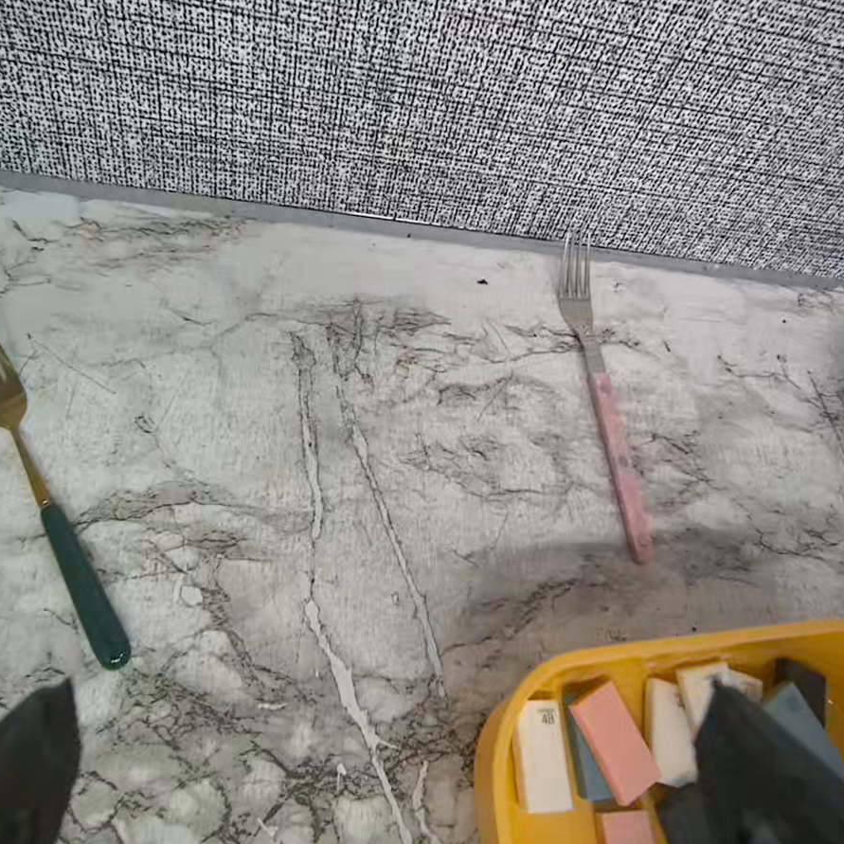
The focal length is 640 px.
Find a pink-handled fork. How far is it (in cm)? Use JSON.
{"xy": [577, 260], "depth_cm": 46.0}
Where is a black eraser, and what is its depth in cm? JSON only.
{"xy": [792, 671], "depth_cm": 32.6}
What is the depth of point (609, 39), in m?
0.376
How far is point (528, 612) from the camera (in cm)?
34.4
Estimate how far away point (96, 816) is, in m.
0.271
